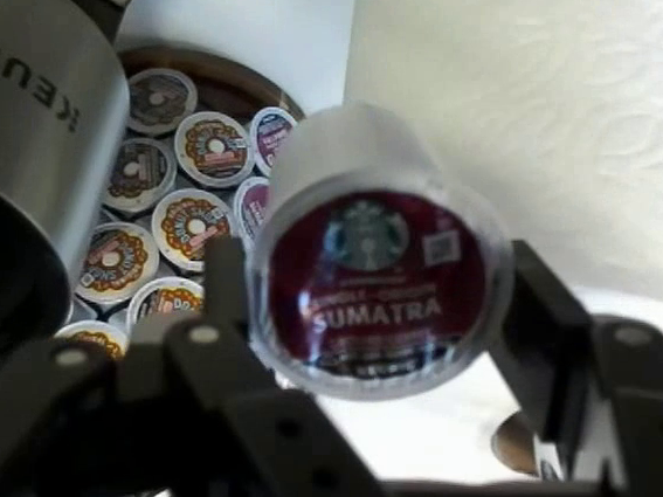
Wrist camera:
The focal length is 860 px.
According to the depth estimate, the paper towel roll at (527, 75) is 26.5 centimeters from the camera.
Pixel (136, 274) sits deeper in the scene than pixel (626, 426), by 35.3 centimeters.
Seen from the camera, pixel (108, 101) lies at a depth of 30.1 centimeters.
